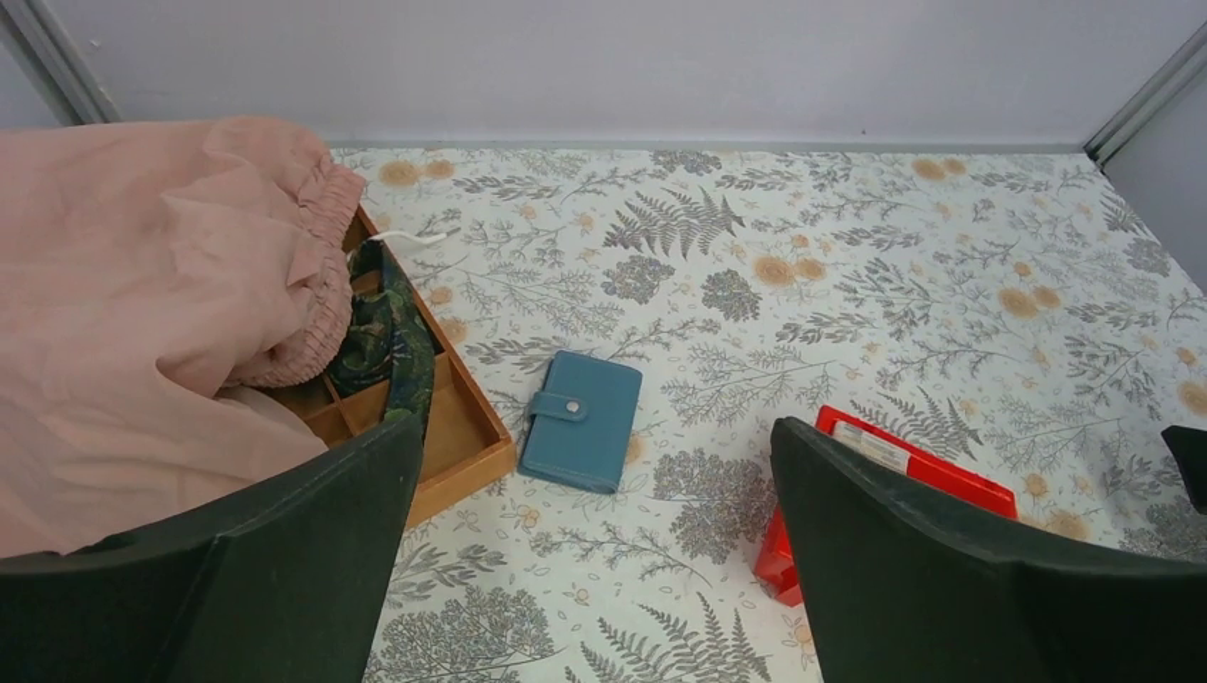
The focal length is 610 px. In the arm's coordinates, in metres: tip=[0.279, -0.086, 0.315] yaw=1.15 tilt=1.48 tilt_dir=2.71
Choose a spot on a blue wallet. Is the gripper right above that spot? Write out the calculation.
Blue wallet: pixel (584, 401)
Spot straight below the gripper: (545, 642)
Offset right in the picture ~ 0.019 m
Offset up in the picture ~ 0.166 m
Picture right, in the arm's axes = (cos(yaw), sin(yaw)) = (cos(1.15), sin(1.15)) = (0.408, 0.913)
Picture up, in the arm's axes = (-sin(yaw), cos(yaw)) = (-0.913, 0.408)
Move = offset right * picture right + offset up * picture up = 0.019 * (0.408, 0.913) + 0.166 * (-0.913, 0.408) = (-0.144, 0.085) m
New position = tip + move = (0.279, -0.086) + (-0.144, 0.085) = (0.135, -0.001) m
Distance to move = sqrt((-0.144)**2 + 0.085**2) = 0.167 m
Lined up (within 0.02 m)? 0.167 >= 0.02, so no
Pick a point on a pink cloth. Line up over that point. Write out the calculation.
Pink cloth: pixel (178, 295)
Spot straight below the gripper: (545, 642)
Offset right in the picture ~ -0.209 m
Offset up in the picture ~ 0.137 m
Picture right, in the arm's axes = (cos(yaw), sin(yaw)) = (cos(1.15), sin(1.15)) = (0.408, 0.913)
Picture up, in the arm's axes = (-sin(yaw), cos(yaw)) = (-0.913, 0.408)
Move = offset right * picture right + offset up * picture up = -0.209 * (0.408, 0.913) + 0.137 * (-0.913, 0.408) = (-0.210, -0.135) m
New position = tip + move = (0.279, -0.086) + (-0.210, -0.135) = (0.069, -0.221) m
Distance to move = sqrt((-0.210)**2 + (-0.135)**2) = 0.250 m
Lined up before moving (within 0.02 m)? 0.250 >= 0.02, so no
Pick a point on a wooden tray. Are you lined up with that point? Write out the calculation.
Wooden tray: pixel (459, 427)
Spot straight below the gripper: (545, 642)
Offset right in the picture ~ -0.074 m
Offset up in the picture ~ 0.144 m
Picture right, in the arm's axes = (cos(yaw), sin(yaw)) = (cos(1.15), sin(1.15)) = (0.408, 0.913)
Picture up, in the arm's axes = (-sin(yaw), cos(yaw)) = (-0.913, 0.408)
Move = offset right * picture right + offset up * picture up = -0.074 * (0.408, 0.913) + 0.144 * (-0.913, 0.408) = (-0.162, -0.009) m
New position = tip + move = (0.279, -0.086) + (-0.162, -0.009) = (0.117, -0.095) m
Distance to move = sqrt((-0.162)**2 + (-0.009)**2) = 0.162 m
Lined up (within 0.02 m)? 0.162 >= 0.02, so no
